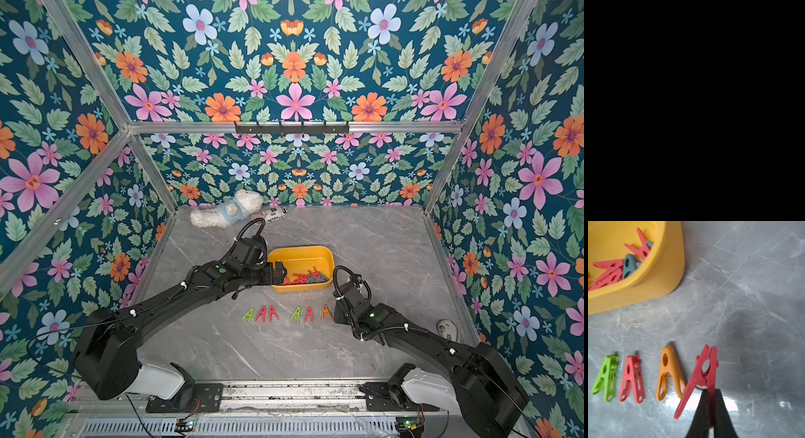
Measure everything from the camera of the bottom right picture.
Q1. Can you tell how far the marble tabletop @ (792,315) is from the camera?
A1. 118 mm

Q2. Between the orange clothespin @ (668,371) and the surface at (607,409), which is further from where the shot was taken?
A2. The surface at (607,409)

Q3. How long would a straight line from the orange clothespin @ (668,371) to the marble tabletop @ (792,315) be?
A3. 144 mm

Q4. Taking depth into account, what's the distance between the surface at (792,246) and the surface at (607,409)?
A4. 303 mm

